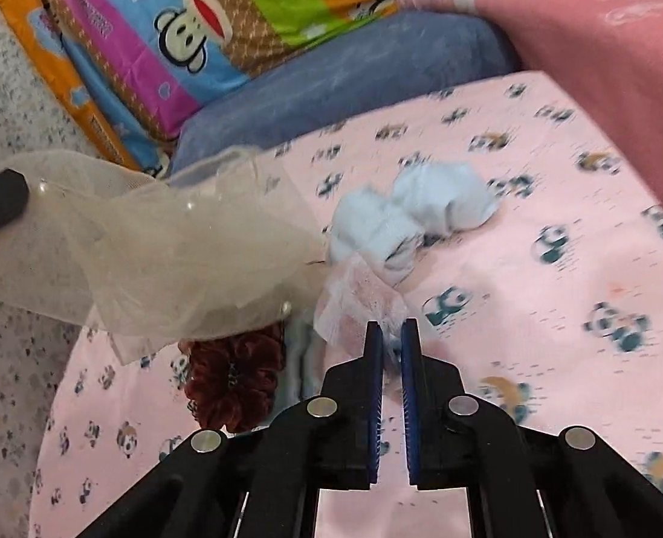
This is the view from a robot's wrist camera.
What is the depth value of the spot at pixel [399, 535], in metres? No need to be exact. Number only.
0.15
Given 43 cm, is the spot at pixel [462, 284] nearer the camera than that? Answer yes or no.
Yes.
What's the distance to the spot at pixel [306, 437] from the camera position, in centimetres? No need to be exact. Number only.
7
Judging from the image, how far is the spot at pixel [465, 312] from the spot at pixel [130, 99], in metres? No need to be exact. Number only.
0.96
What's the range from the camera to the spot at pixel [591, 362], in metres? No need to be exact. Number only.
0.15
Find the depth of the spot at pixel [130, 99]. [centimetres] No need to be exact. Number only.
80
